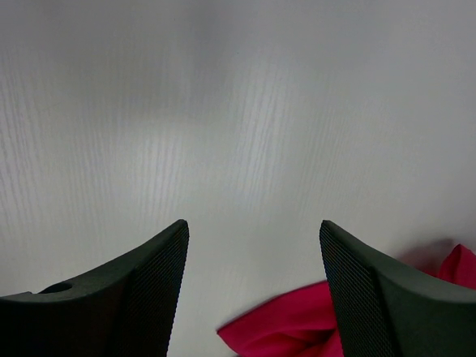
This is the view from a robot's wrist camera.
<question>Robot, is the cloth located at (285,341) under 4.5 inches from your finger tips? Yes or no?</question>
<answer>No.</answer>
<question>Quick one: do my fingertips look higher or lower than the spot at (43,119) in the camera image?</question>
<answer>Lower.</answer>
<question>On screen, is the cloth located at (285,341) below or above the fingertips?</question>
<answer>Below.</answer>
